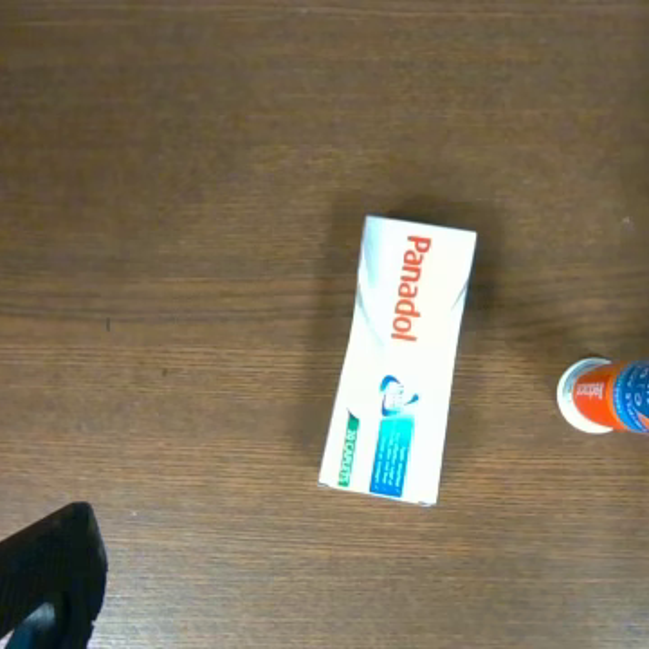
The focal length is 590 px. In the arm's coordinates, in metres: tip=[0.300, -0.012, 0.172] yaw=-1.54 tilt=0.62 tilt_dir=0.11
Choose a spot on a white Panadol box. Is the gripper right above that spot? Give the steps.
White Panadol box: at (392, 408)
Where the gripper would land: (410, 462)
Offset right in the picture ≈ -0.008 m
Offset up in the picture ≈ 0.022 m
Picture right, in the arm's axes = (cos(yaw), sin(yaw)) = (cos(-1.54), sin(-1.54)) = (0.031, -1.000)
Picture up, in the arm's axes = (-sin(yaw), cos(yaw)) = (1.000, 0.031)
Move = offset right × picture right + offset up × picture up = -0.008 × (0.031, -1.000) + 0.022 × (1.000, 0.031) = (0.022, 0.009) m
Target = tip + move = (0.300, -0.012) + (0.022, 0.009) = (0.322, -0.003) m
Distance to move = √(0.022² + 0.009²) = 0.024 m
Lined up (within 0.02 m)? 0.024 ≥ 0.02, so no
